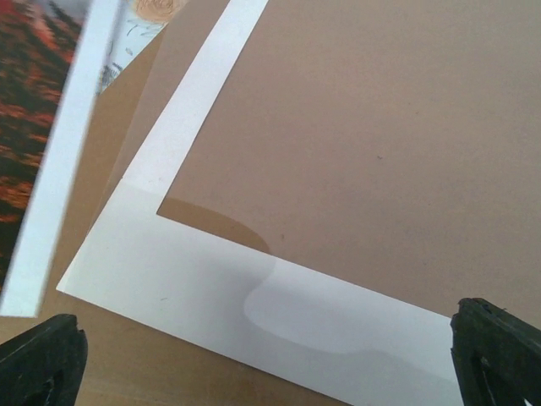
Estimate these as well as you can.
The range from the camera to the point at 269,375 is 151 mm.
The depth of the point at 42,372 is 74 mm.
In this image, the point at 405,61 is behind the point at 166,169 by roughly 58 mm.
The distance separating the point at 538,75 and the point at 166,169 is roughly 254 mm.
Seen from the camera, the point at 483,258 lies at a depth of 187 mm.
